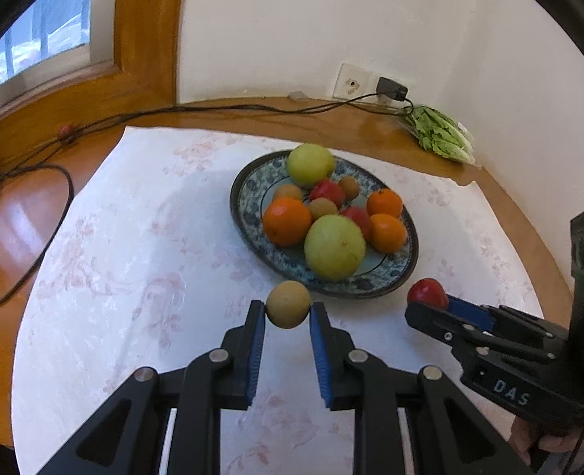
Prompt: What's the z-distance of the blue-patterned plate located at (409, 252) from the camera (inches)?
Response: 8.2 inches.

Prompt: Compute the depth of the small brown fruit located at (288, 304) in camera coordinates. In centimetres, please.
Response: 11.4 centimetres.

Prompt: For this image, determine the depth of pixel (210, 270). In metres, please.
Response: 0.168 metres.

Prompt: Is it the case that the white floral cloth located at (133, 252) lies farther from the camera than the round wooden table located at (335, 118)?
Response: No.

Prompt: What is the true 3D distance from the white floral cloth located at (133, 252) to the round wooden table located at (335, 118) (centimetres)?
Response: 40.3 centimetres.

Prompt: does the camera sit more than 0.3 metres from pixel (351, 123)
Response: Yes.

